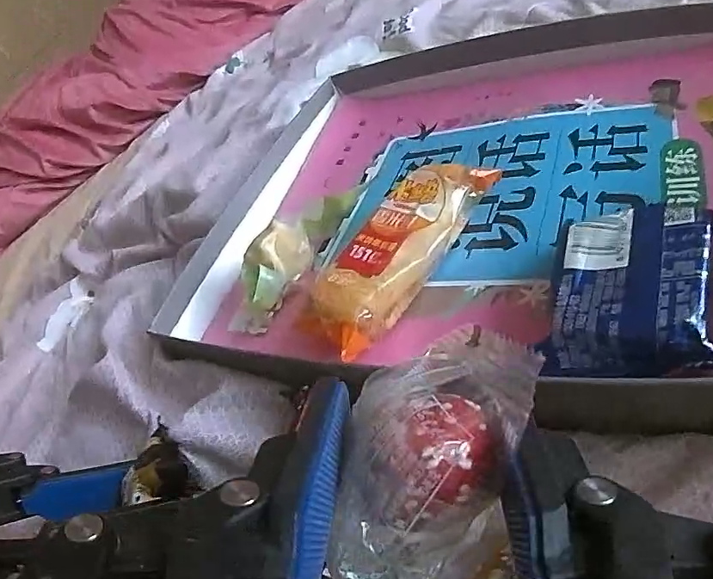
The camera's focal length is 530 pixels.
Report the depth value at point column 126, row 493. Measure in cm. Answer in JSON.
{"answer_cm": 17.4}

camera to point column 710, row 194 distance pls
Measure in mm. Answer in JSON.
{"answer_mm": 173}

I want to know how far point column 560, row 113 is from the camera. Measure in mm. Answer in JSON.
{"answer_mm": 253}

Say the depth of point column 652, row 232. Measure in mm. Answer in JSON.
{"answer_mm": 148}

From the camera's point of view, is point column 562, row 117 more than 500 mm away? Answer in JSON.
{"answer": false}

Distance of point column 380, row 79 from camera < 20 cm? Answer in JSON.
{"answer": false}

